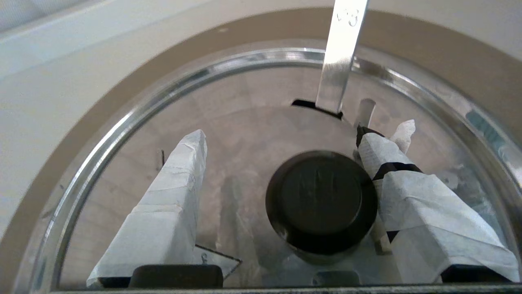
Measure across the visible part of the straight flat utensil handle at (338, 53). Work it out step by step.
True span ~ 1.5 cm
Edge pixels: (325, 51), (354, 57)
Apparent span = sqrt((354 - 325)**2 + (57 - 51)**2) = 30 px
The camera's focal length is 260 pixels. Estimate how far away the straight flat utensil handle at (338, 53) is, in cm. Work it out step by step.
Distance from the camera = focal length * true span / apparent span = 260 * 1.5 / 30 = 13.0 cm
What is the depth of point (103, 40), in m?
0.239
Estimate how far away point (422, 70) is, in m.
0.148
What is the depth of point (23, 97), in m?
0.228
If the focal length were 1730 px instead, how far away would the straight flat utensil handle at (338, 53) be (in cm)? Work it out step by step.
Distance from the camera = focal length * true span / apparent span = 1730 * 1.5 / 30 = 86.5 cm
